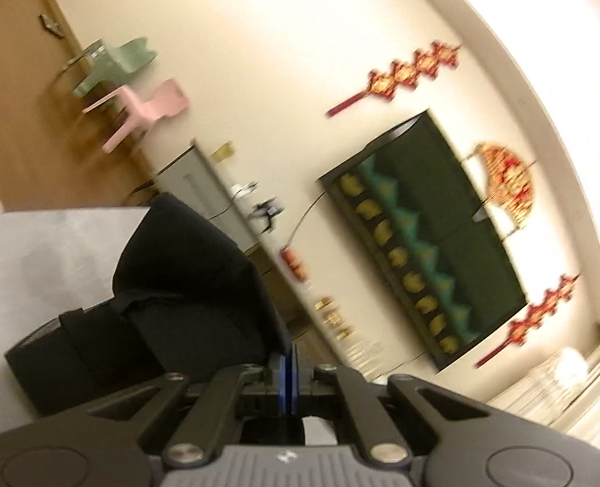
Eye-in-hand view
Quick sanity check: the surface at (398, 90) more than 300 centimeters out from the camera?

No.

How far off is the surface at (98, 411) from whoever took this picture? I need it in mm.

64

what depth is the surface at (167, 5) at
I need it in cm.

186.8

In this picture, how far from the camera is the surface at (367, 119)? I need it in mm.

1956

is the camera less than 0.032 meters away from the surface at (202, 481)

No.

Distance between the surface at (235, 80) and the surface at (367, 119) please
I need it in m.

0.841

